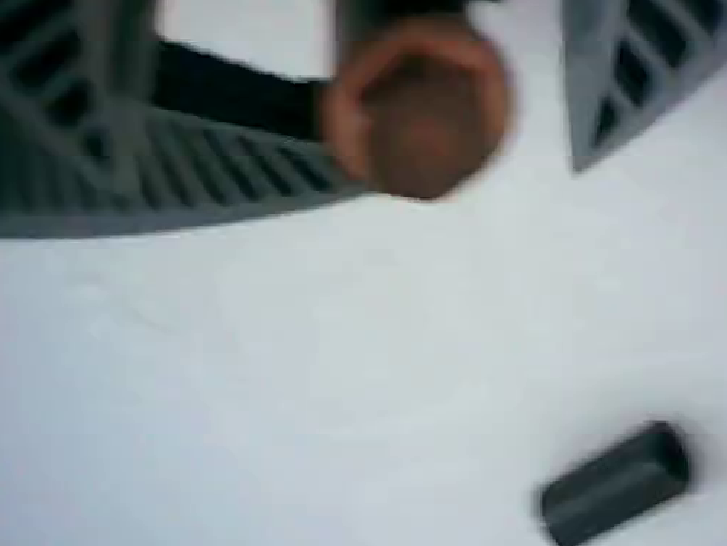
Tell me how far into the scene the spot at pixel [19, 459] sits, measured from the camera. No need to be exact.
=> Estimated at 22 cm.
For this image, is the spot at pixel [19, 525] less than 39 cm away from the camera?
=> Yes
how far away is the spot at pixel [115, 475] from the camera in this shot
No need to be exact.
=> Maybe 23 cm.
Work out how far the spot at pixel [20, 497] is from the camera's viewpoint. No need to be exact.
=> 21 cm from the camera.
How far apart, point to point, are the spot at pixel [41, 427] and the spot at pixel [19, 525]? No need to be exact.
=> Approximately 3 cm.
